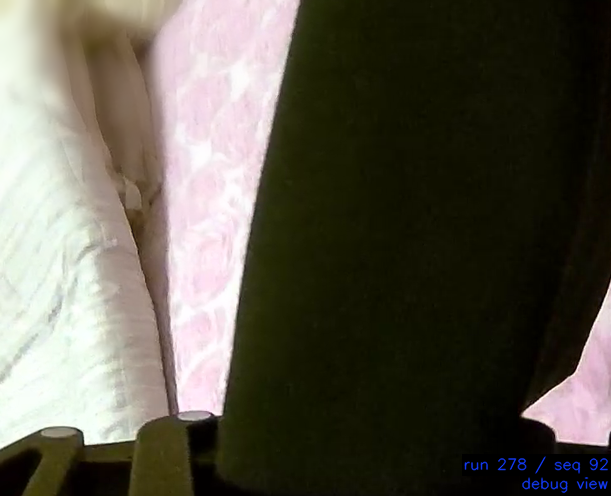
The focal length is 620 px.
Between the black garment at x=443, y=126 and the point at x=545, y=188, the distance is 0.7 in.
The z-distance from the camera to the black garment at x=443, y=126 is 3.4 in.
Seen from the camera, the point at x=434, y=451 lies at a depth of 3.3 in.
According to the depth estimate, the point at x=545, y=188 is 3.4 in from the camera.
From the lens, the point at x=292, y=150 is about 3.4 in away.
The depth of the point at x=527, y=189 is 3.4 in.
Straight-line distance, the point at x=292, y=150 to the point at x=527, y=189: 1.3 in.
